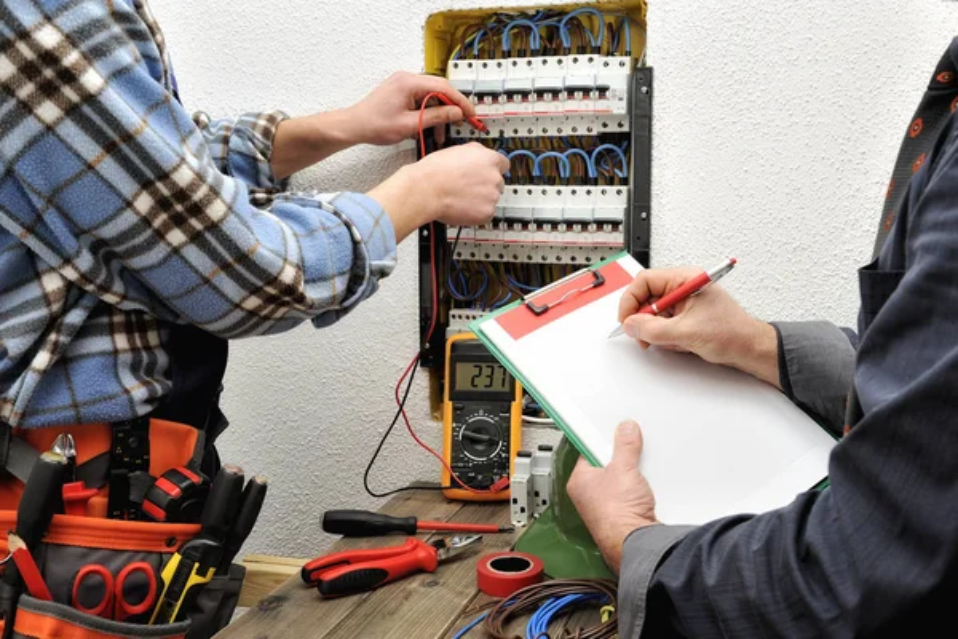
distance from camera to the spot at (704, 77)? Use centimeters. Roughly 135.4 cm.
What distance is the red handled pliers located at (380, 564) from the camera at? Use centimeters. Roughly 114.3 cm.
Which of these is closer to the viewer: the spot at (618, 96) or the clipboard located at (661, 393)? The clipboard located at (661, 393).
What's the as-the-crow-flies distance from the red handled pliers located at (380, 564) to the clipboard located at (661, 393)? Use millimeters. Roughly 286 mm.
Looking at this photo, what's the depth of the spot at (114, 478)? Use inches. Roughly 43.0 in.
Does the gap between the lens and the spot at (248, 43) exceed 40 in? Yes.
